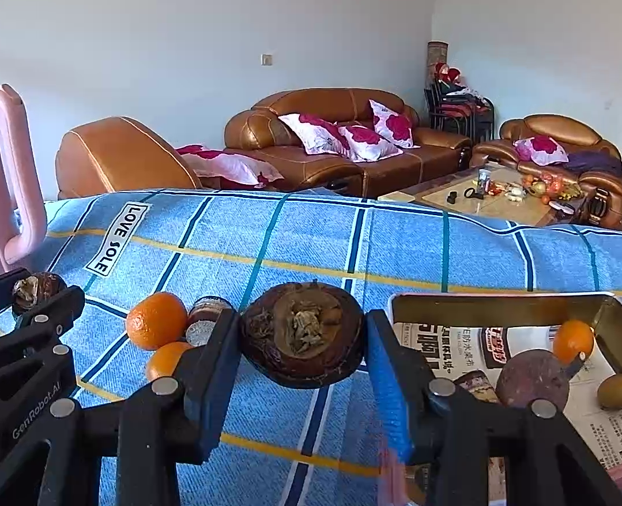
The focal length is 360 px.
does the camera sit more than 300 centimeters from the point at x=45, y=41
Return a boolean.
false
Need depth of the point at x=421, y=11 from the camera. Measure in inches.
134.4 inches
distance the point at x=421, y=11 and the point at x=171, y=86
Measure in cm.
323.0 centimeters
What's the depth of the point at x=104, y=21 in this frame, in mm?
1520 millimeters
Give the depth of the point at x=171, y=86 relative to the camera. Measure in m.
2.019 meters
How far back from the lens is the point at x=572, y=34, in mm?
2487 millimeters
